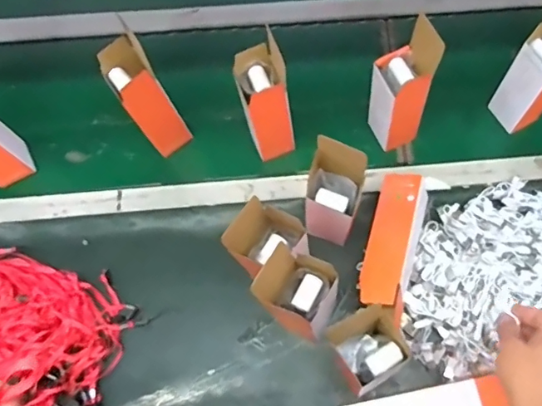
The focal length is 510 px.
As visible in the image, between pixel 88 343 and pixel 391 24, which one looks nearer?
pixel 88 343

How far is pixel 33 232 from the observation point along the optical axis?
32.70 inches

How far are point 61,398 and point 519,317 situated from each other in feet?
1.98

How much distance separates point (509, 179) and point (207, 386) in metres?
0.55

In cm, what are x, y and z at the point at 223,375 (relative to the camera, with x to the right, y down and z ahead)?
(-6.4, 24.3, 73.9)

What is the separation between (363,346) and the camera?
0.60 m

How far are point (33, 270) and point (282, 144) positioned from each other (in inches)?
16.19

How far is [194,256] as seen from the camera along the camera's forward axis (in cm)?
80.0

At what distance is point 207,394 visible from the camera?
73.1 centimetres

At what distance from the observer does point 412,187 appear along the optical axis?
2.336 ft

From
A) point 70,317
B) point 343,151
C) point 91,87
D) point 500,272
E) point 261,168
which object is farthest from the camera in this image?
point 91,87

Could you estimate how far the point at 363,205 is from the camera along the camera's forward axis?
2.528 feet

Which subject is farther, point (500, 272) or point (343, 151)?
point (500, 272)

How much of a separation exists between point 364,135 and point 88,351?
52.4 centimetres

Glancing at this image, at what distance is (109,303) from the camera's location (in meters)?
0.77

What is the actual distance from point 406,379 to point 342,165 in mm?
318

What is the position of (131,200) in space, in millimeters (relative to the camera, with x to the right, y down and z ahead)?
(-219, -5, 849)

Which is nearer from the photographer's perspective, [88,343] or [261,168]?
[88,343]

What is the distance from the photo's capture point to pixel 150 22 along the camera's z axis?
0.93 meters

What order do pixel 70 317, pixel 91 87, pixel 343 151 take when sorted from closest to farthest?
1. pixel 343 151
2. pixel 70 317
3. pixel 91 87

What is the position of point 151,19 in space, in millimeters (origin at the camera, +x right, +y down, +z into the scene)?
(-210, -330, 931)

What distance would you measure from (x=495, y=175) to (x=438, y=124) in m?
0.13

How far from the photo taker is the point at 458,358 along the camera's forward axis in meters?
0.69
